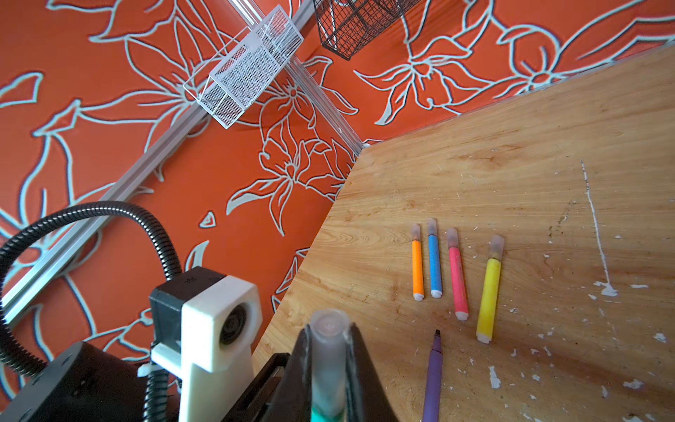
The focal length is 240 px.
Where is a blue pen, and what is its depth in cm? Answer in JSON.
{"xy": [434, 258], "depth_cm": 37.6}
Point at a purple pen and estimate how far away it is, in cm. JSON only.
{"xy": [432, 396], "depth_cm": 27.4}
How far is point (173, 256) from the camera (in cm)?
15.4
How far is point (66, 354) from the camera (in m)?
0.150
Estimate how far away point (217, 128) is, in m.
0.596
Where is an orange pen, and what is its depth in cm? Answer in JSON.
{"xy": [418, 282], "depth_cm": 37.1}
